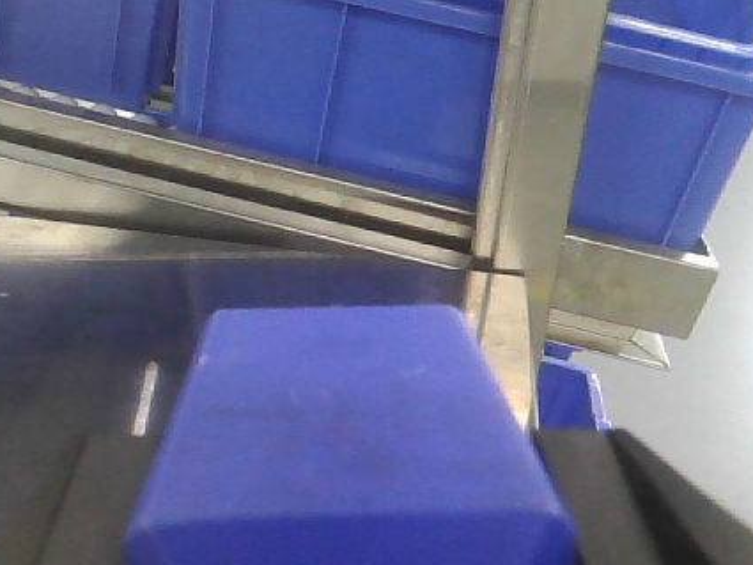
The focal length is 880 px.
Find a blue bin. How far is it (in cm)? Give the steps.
Location: (349, 537)
Edges: (139, 506), (560, 506)
Size in pixels = 560 - 139 = 421 px
Real size ≈ 3.9 cm
Depth = focal length × real size / size in pixels = 880 × 3.9 / 421 = 8.2 cm
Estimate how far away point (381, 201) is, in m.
0.73
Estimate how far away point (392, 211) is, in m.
0.73
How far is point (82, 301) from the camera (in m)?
0.60
